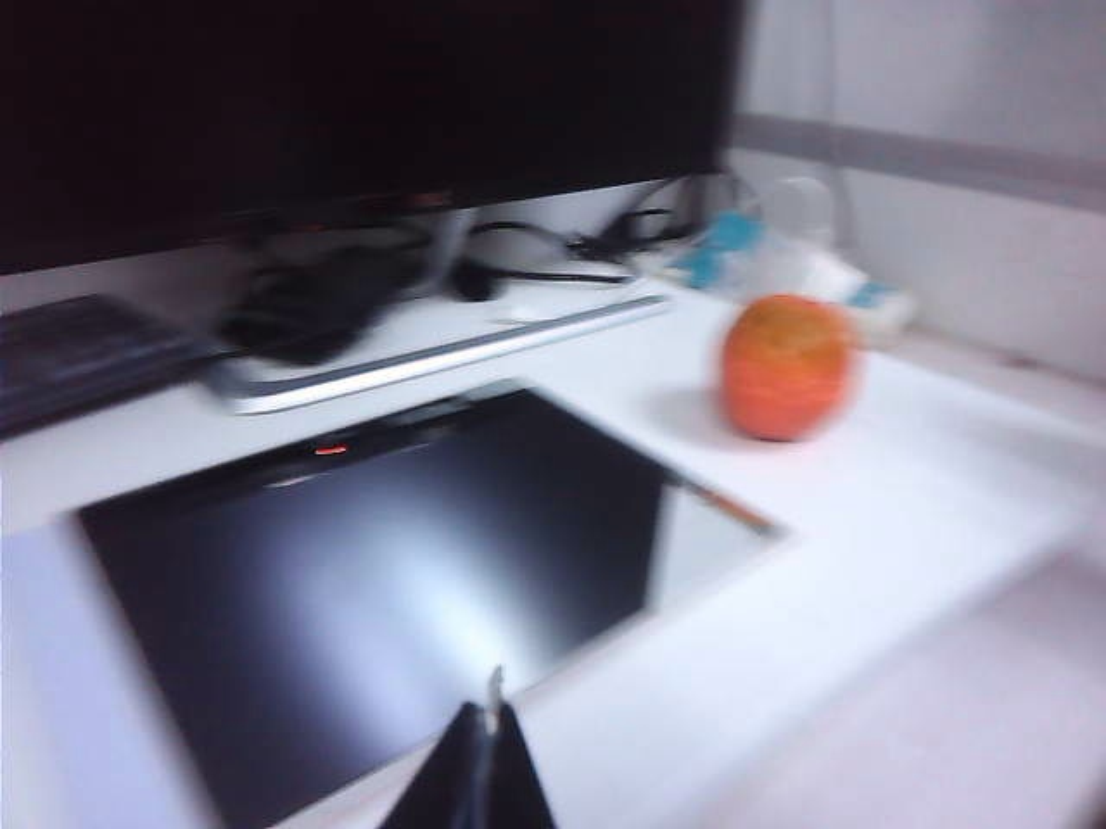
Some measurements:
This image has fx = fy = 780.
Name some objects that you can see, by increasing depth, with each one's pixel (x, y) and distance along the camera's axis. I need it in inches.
- black computer monitor: [130, 126], 14.7 in
- orange fruit: [787, 360], 14.7 in
- black keyboard: [85, 353], 16.6 in
- black cable: [560, 240], 28.3 in

